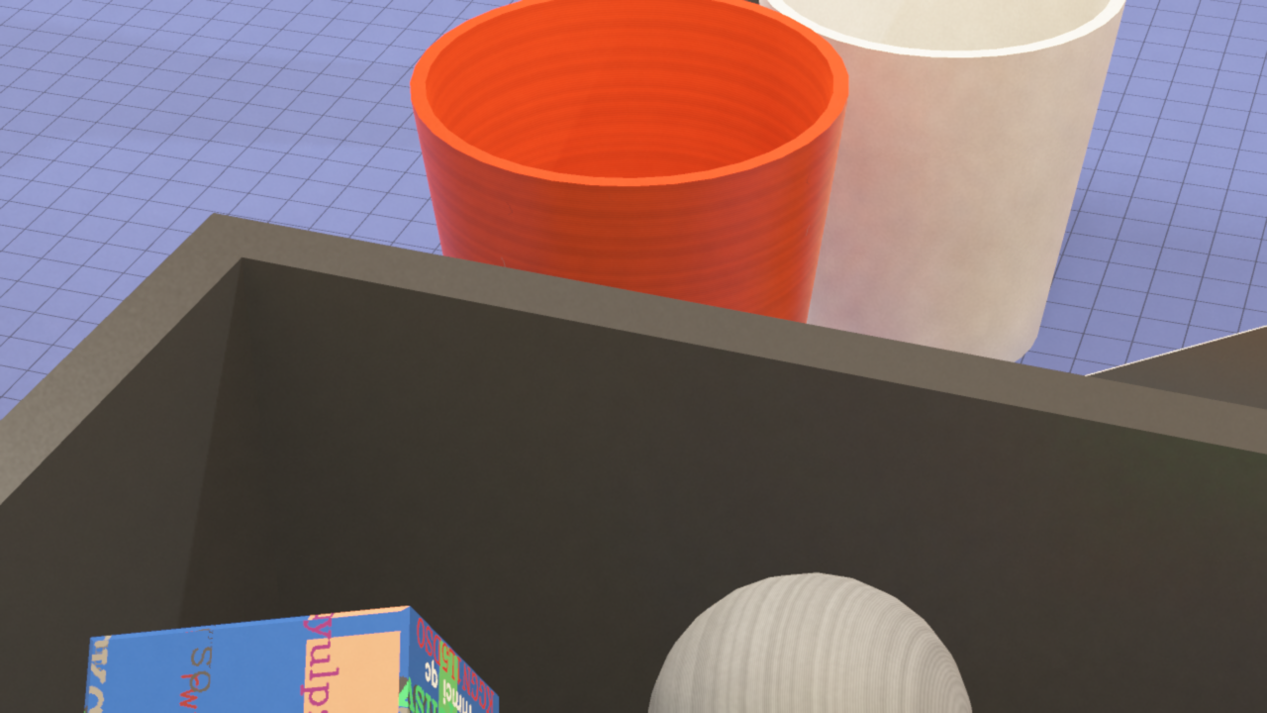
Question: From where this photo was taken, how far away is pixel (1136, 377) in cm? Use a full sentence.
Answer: The depth at pixel (1136, 377) is 56.3 cm.

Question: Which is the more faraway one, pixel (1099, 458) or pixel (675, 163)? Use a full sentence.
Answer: Of pixel (1099, 458) and pixel (675, 163), the more remote from the camera is pixel (675, 163).

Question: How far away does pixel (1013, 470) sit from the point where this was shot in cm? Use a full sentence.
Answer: Relative to the camera, pixel (1013, 470) sits at a depth of 36.1 cm.

